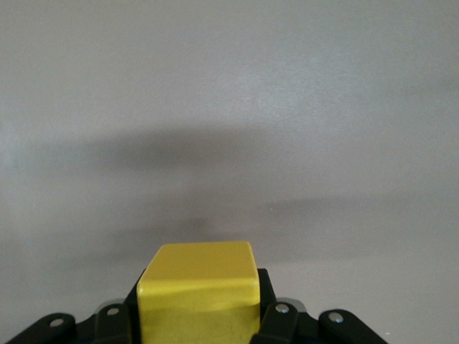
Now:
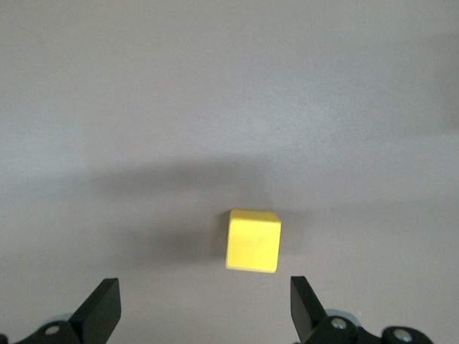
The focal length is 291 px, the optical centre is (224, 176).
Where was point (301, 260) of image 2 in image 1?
[307, 271]
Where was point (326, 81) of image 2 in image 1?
[348, 6]
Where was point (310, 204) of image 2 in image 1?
[322, 194]
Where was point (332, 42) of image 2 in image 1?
out of view
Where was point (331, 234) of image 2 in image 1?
[351, 236]
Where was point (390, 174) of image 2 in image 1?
[439, 149]
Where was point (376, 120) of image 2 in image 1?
[422, 67]
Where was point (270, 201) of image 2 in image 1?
[264, 190]
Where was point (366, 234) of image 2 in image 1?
[400, 234]
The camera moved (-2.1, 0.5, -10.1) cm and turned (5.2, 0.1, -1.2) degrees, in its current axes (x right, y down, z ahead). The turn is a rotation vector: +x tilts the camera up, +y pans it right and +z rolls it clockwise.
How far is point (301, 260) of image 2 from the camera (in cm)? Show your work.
Same point in image 1: (307, 271)
Lens distortion: small
With the camera's turn undone = (307, 271) rotated by (-5.2, -0.1, 1.2) degrees = (307, 303)
Shift in y = 303 − 260 = 43 px
Pixels from centre = 303 − 176 = 127 px
Depth = (focal length × move down − pixels from centre × move ahead) ÷ shift = (291 × 0.5 − 127 × (-10.1)) ÷ 43 = (145.5 − (-1282.7)) ÷ 43 = 1428.2 ÷ 43 = 33.2 cm
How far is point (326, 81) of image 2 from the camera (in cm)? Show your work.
Same point in image 1: (348, 6)
Lens distortion: small
With the camera's turn undone = (348, 6) rotated by (-5.2, -0.1, 1.2) degrees = (345, 42)
Shift in y = 42 − 81 = -39 px
Pixels from centre = 42 − 176 = -134 px
Depth = (focal length × move down − pixels from centre × move ahead) ÷ shift = (291 × 0.5 − (-134) × (-10.1)) ÷ (-39) = (145.5 − 1353.4) ÷ (-39) = -1207.9 ÷ (-39) = 31.0 cm
